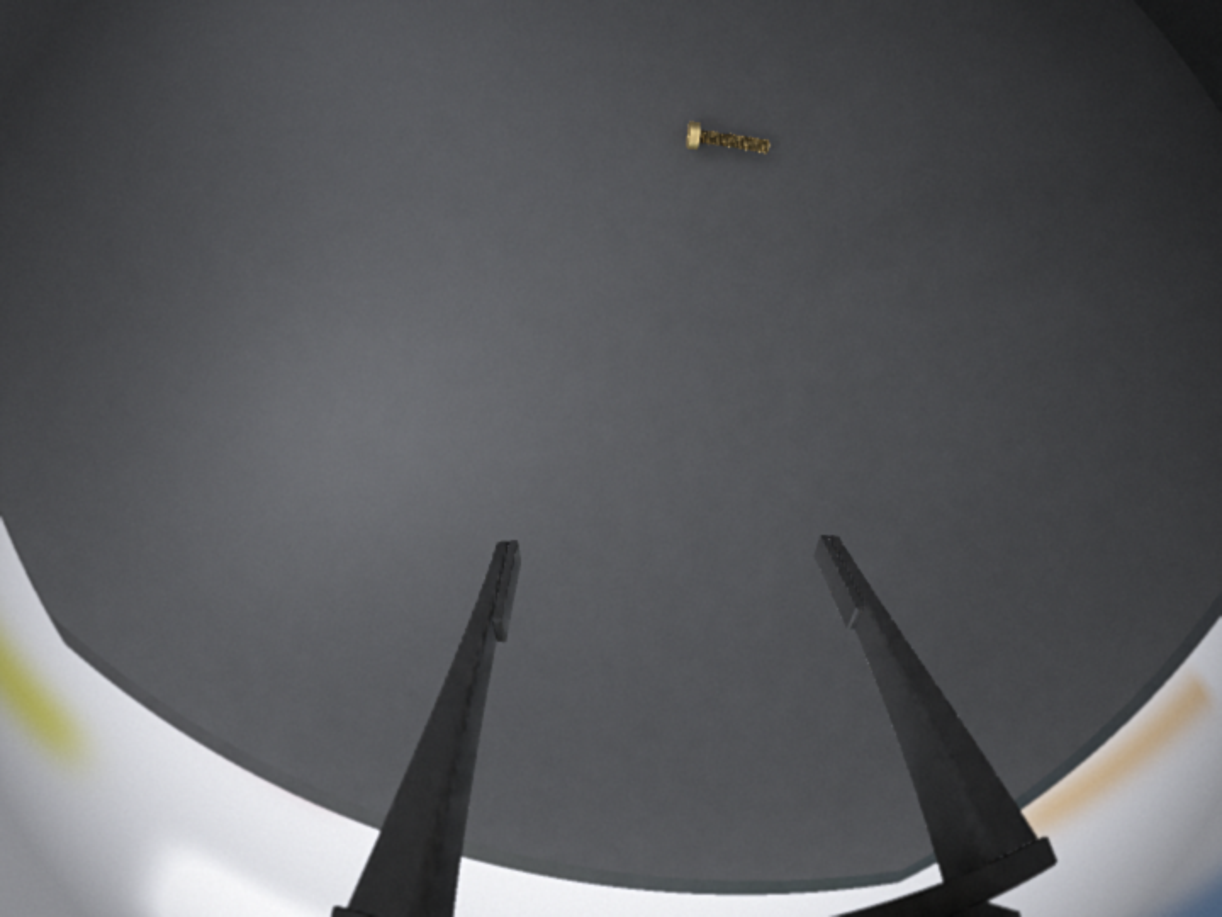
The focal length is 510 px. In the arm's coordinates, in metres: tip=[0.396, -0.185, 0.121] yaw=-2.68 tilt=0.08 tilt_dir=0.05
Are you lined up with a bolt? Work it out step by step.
Bolt: at (723, 140)
Where the gripper would land: (663, 383)
Gap right in the picture ≈ 0.020 m
Gap up in the picture ≈ 0.105 m
Picture right, in the arm's axes = (cos(yaw), sin(yaw)) = (cos(-2.68), sin(-2.68)) = (-0.895, -0.445)
Picture up, in the arm's axes = (-sin(yaw), cos(yaw)) = (0.445, -0.895)
Move = gap right · picture right + gap up · picture up = 0.020 · (-0.895, -0.445) + 0.105 · (0.445, -0.895) = (0.029, -0.103) m
New position = tip + move = (0.396, -0.185) + (0.029, -0.103) = (0.425, -0.288) m
Length of the move = √(0.029² + (-0.103)²) = 0.107 m
Lined up (within 0.02 m)? 0.107 ≥ 0.02, so no
